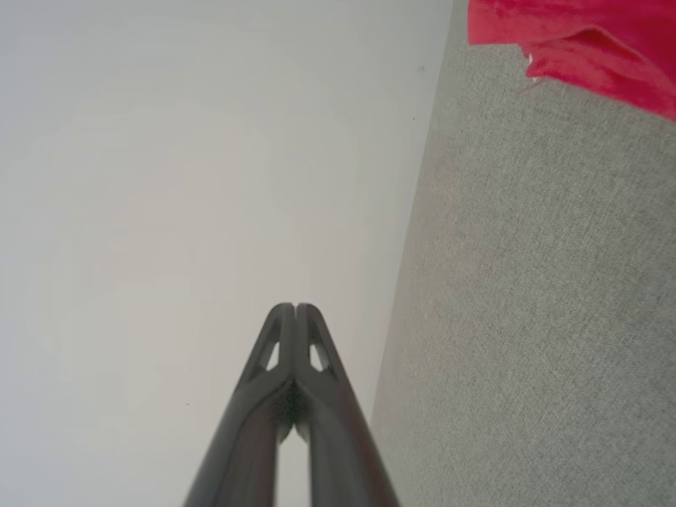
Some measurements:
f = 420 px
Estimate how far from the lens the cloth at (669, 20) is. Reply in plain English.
From where the picture was taken, the cloth at (669, 20) is about 0.138 meters away.
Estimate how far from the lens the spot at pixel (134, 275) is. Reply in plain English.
From where the picture was taken, the spot at pixel (134, 275) is about 0.624 meters away.
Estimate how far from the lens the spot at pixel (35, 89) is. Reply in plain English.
From where the picture was taken, the spot at pixel (35, 89) is about 0.480 meters away.
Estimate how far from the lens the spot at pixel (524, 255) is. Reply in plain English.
From where the picture was taken, the spot at pixel (524, 255) is about 0.224 meters away.
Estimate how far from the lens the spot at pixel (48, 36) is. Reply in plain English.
From where the picture was taken, the spot at pixel (48, 36) is about 0.455 meters away.
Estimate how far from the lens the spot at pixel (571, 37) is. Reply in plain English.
From where the picture was taken, the spot at pixel (571, 37) is about 0.158 meters away.
